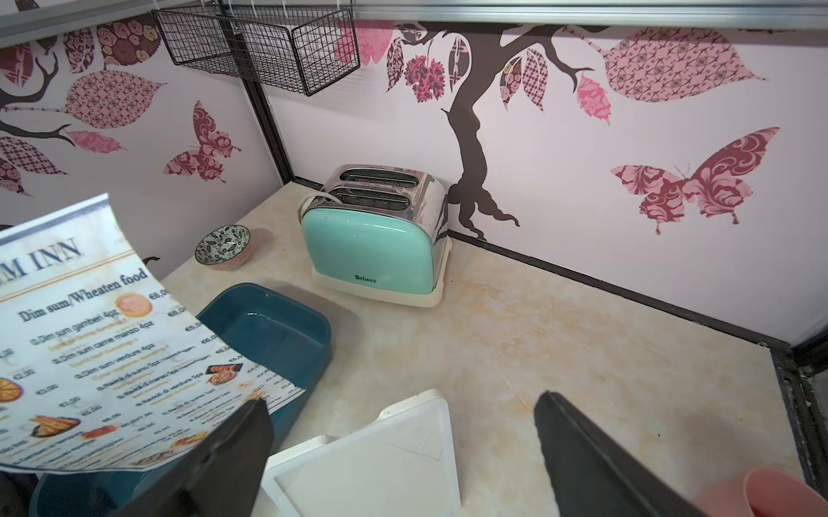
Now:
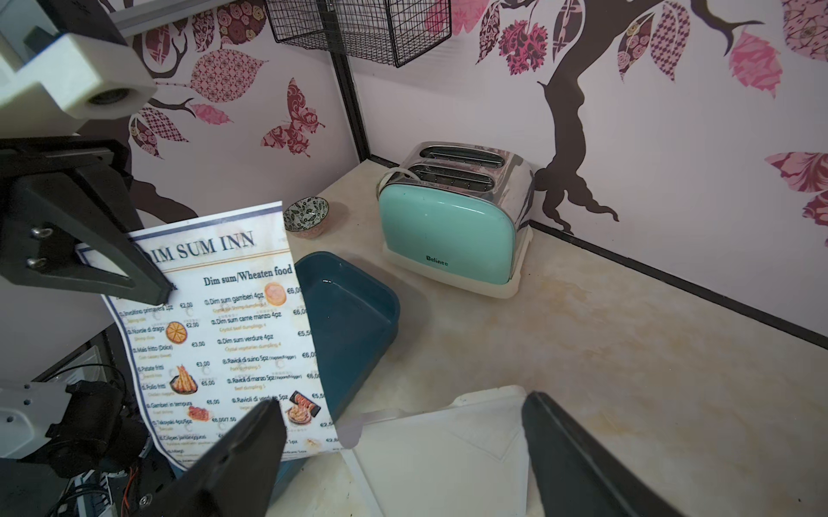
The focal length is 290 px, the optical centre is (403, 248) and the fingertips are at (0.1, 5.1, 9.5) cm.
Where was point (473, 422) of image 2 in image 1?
[413, 429]
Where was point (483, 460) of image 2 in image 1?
[419, 464]
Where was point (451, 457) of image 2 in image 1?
[384, 469]
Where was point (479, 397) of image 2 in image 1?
[401, 406]
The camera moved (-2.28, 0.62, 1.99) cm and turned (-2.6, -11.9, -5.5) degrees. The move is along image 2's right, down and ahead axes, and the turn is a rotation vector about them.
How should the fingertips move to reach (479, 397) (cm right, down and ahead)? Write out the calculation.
In image 1: (401, 406)
Lens distortion: small
Corrected for the turn = (401, 406) rotated by (2.6, 11.9, 5.5) degrees = (447, 393)
Parallax in x = 447 - 479 = -32 px
Pixels from centre = 447 - 403 = 44 px
Depth = (focal length × move right - pixels from centre × move ahead) / parallax = (290 × (-2.28) - 44 × 1.99) / (-32) = (-661.2 - 87.56) / (-32) = -748.76 / (-32) = 23.4 cm
Right of the camera ≈ 6.1 cm
Down from the camera ≈ 11.2 cm
From the fingertips = (right, down, depth) - fingertips = (6.1, 11.2, 23.4) - (0.1, 5.1, 9.5) = (6.0, 6.1, 13.9) cm
If I closed now, would that point be between the fingertips? no
